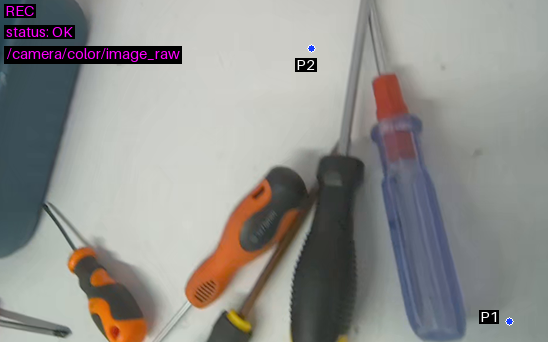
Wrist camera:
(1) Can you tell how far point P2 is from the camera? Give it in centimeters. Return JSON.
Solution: {"result_cm": 22.2}
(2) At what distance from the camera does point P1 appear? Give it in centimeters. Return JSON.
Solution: {"result_cm": 16.5}
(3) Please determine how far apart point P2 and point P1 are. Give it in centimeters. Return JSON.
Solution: {"result_cm": 13.9}
